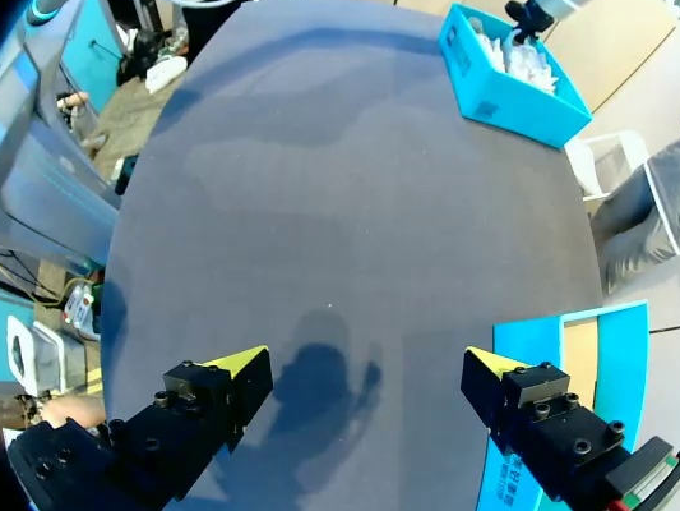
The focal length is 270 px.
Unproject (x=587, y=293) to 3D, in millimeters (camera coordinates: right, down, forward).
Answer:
(502, 80, 372)

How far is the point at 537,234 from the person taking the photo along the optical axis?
39.7 cm

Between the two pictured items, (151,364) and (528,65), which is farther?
(528,65)

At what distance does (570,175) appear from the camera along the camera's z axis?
450 mm

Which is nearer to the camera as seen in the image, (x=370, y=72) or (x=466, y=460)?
(x=466, y=460)

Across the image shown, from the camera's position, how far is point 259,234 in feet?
1.212

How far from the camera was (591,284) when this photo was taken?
1.241 ft

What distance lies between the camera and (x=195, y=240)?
1.185 ft

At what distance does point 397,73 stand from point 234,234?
1.549 feet

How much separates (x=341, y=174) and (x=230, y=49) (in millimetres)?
502

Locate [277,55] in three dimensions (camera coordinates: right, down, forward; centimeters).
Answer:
(-15.8, -45.8, 48.5)

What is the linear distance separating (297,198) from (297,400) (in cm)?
28.1

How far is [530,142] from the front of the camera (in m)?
0.461

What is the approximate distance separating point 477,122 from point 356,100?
0.843ft

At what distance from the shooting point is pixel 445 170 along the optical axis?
41.6 cm

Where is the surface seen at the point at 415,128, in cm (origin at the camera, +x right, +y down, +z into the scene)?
(13.3, -23.2, 43.8)

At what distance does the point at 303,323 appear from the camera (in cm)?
34.0

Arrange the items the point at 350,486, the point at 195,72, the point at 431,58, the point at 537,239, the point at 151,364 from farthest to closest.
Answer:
the point at 431,58 → the point at 195,72 → the point at 537,239 → the point at 151,364 → the point at 350,486

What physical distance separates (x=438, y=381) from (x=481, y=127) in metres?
0.488

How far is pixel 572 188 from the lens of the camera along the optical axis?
44.0 centimetres

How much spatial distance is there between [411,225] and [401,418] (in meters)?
0.277

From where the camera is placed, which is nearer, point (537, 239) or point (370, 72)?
point (537, 239)

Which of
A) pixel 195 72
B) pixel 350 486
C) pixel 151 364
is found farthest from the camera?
pixel 195 72
